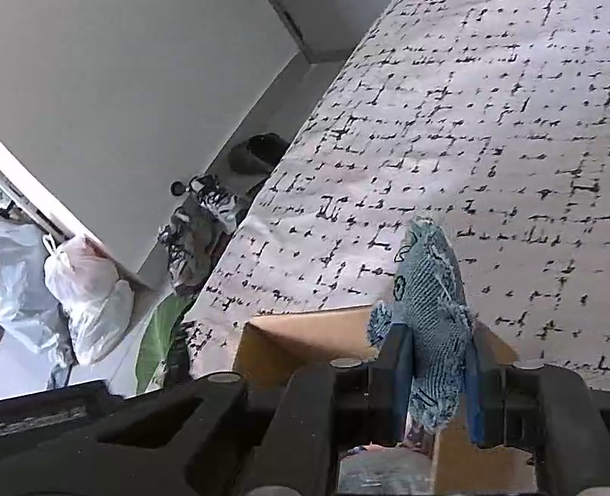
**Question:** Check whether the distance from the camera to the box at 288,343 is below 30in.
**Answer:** Yes

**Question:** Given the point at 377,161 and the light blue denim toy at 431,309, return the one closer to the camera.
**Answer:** light blue denim toy at 431,309

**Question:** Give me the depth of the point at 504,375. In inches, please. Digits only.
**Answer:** 3.9

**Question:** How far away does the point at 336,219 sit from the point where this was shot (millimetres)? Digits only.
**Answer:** 526

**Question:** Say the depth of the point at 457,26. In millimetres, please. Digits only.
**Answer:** 598

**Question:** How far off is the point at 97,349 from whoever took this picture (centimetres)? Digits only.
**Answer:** 147.1

